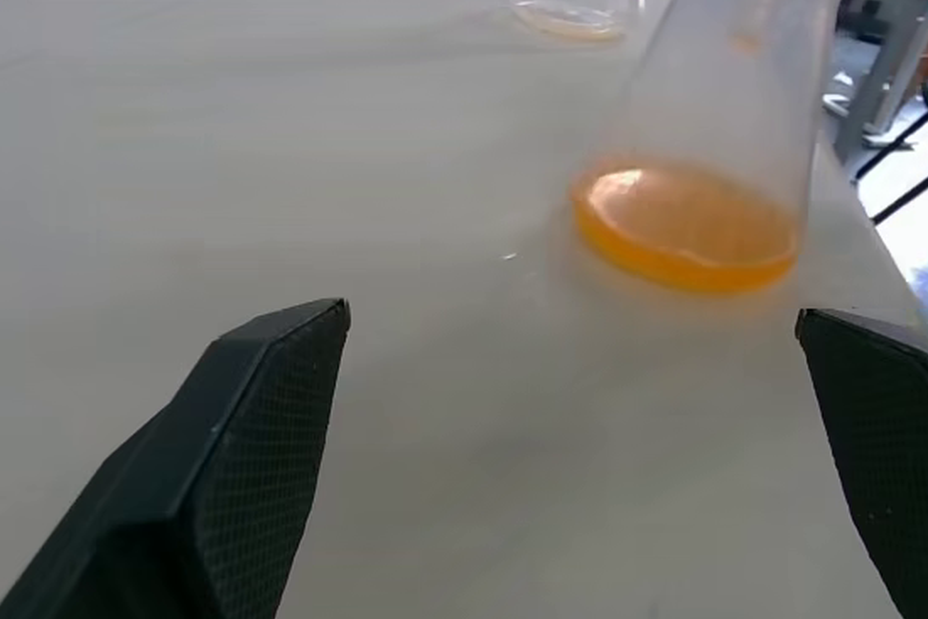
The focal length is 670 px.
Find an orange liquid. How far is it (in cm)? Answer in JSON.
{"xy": [694, 235], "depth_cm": 22.2}
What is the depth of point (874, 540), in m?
0.08
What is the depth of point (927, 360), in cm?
7.3
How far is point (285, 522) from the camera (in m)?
0.07
